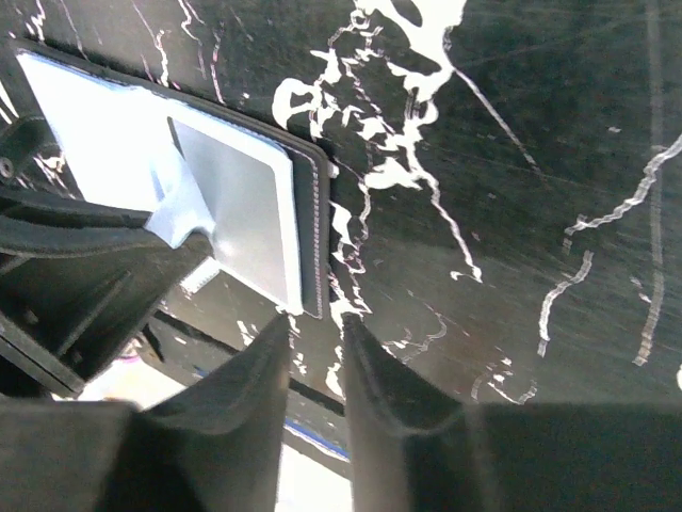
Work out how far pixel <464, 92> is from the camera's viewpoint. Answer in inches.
4.6in

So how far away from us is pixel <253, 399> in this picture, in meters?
0.079m

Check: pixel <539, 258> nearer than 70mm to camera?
no

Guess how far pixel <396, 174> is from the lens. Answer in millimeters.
146mm

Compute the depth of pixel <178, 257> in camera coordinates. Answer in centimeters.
19.8cm

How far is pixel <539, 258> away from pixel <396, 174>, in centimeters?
5.0cm

